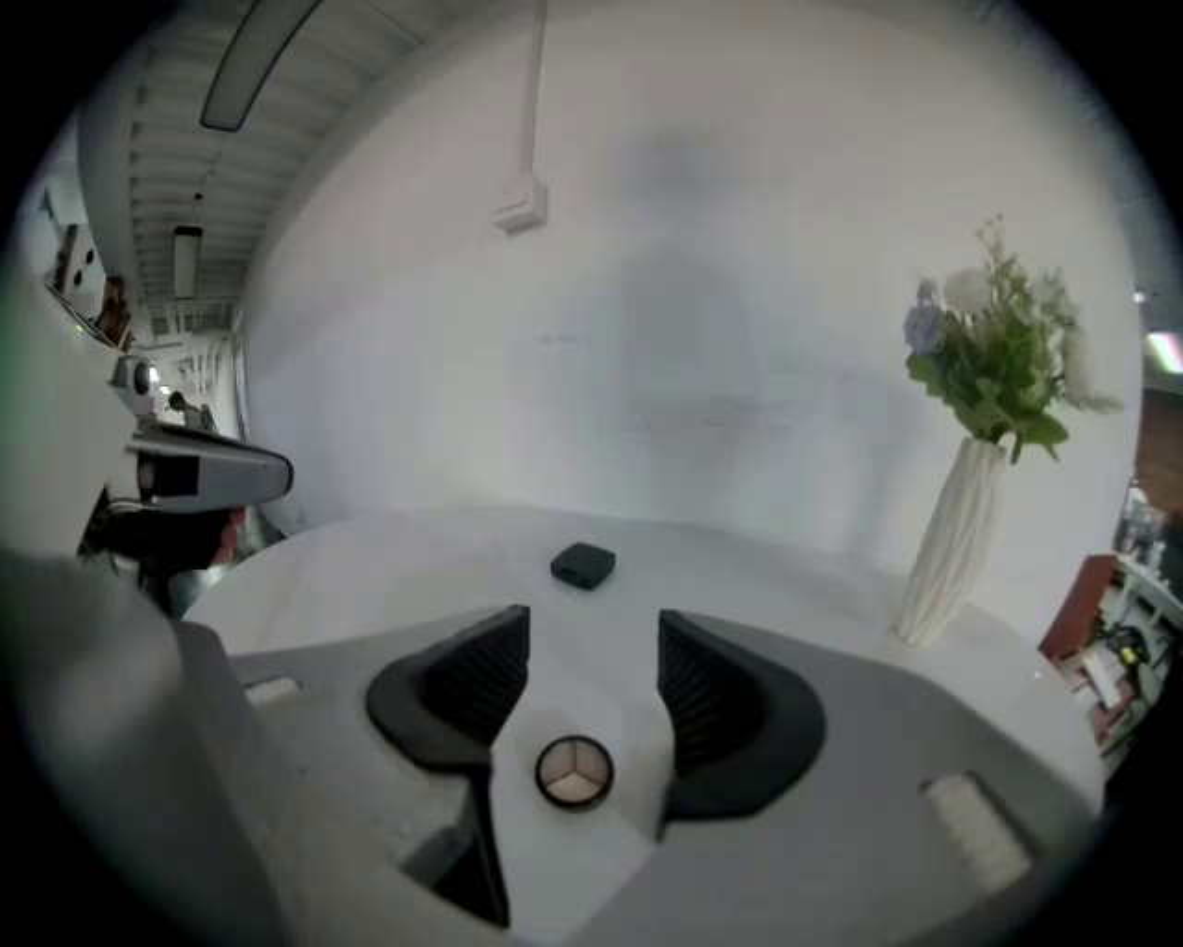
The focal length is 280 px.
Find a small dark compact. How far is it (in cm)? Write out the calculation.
Position in the image: (581, 563)
Opposite edges: (555, 556), (609, 575)
Size in the image = √((609 − 555)² + (575 − 556)²) = 57 px
Actual size ≈ 7.4 cm
Distance from the camera = focal length × actual size / size in the image = 280 × 7.4 / 57 = 36.4 cm
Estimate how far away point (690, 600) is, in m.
0.296
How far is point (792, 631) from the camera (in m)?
0.231
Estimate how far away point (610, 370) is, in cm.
44.2
